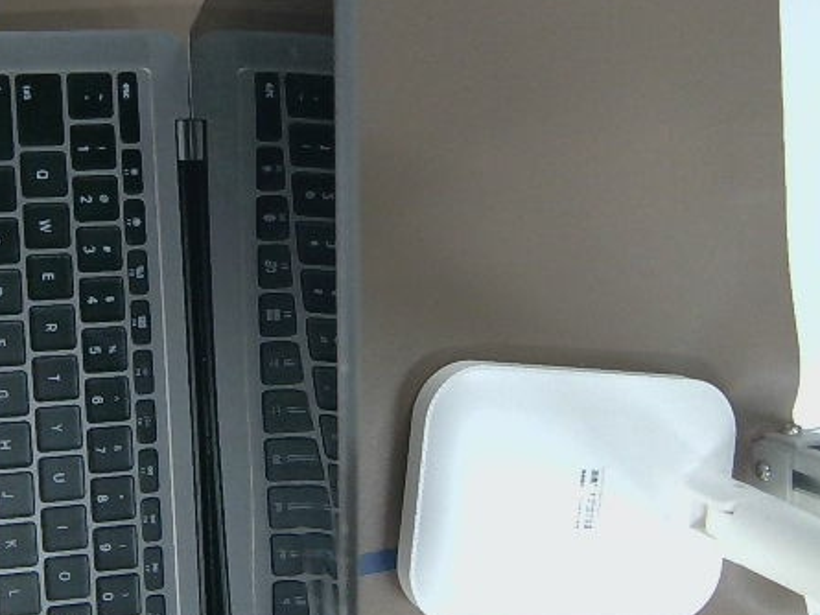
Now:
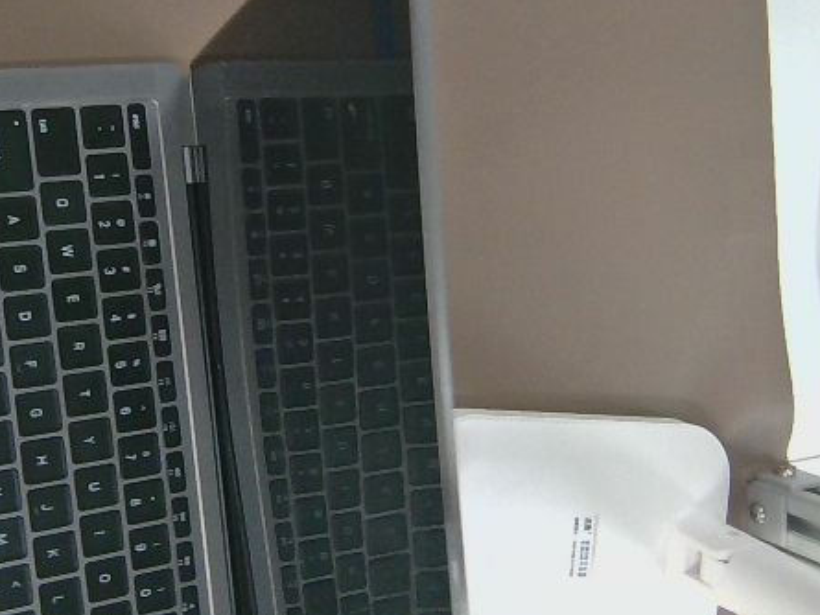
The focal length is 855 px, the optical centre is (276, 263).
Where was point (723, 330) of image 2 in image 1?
[731, 295]
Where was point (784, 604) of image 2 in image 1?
[793, 558]
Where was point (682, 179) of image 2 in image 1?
[691, 144]
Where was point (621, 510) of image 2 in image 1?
[630, 472]
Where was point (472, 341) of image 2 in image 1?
[482, 302]
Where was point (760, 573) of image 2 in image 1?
[769, 528]
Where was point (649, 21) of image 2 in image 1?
out of view
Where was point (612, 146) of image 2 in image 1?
[622, 110]
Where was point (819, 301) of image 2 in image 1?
out of view
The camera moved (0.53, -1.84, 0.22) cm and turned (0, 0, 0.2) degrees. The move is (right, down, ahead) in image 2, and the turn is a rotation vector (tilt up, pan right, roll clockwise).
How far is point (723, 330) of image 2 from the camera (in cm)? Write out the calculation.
Match in image 1: (731, 295)
Lens distortion: small
Corrected for the turn = (731, 295) rotated by (0, 0, -0.2) degrees = (731, 293)
Parallax in y = 293 - 330 = -37 px
Pixels from centre = 293 - 263 = 30 px
Depth = (focal length * move down - pixels from centre * move ahead) / parallax = (855 * (-1.84) - 30 * 0.22) / (-37) = (-1573.2 - 6.6) / (-37) = -1579.8 / (-37) = 42.7 cm
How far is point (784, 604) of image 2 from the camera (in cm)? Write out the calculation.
Match in image 1: (793, 558)
Lens distortion: small
Corrected for the turn = (793, 558) rotated by (0, 0, -0.2) degrees = (794, 556)
Parallax in y = 556 - 604 = -48 px
Pixels from centre = 556 - 263 = 293 px
Depth = (focal length * move down - pixels from centre * move ahead) / parallax = (855 * (-1.84) - 293 * 0.22) / (-48) = (-1573.2 - 64.46) / (-48) = -1637.66 / (-48) = 34.1 cm
